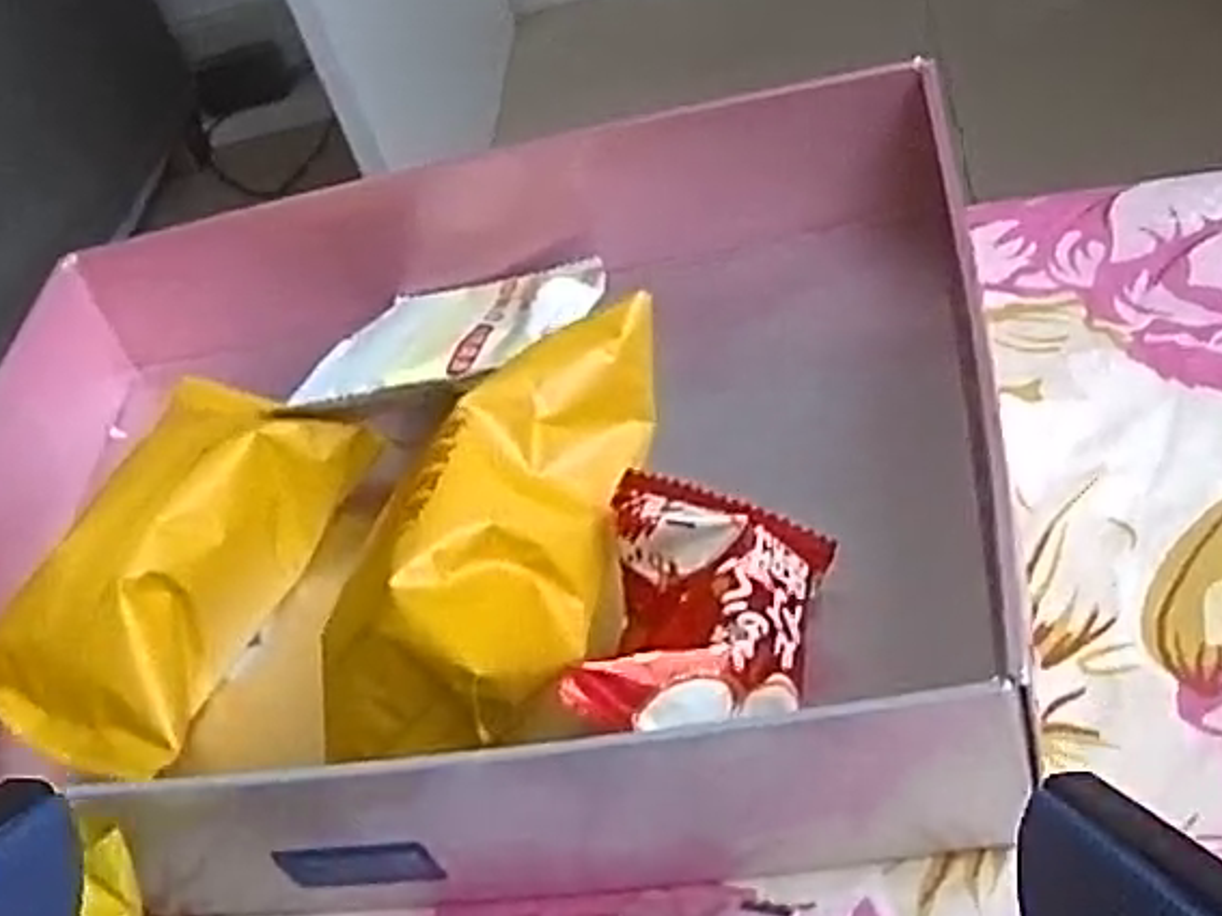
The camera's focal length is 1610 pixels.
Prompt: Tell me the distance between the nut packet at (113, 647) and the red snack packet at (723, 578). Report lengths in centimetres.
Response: 12.8 cm.

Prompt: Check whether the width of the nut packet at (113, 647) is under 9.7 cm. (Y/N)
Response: Y.

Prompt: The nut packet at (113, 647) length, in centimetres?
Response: 9.6 cm.

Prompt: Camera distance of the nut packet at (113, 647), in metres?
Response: 0.325 m.

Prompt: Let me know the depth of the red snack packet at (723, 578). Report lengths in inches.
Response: 11.5 in.

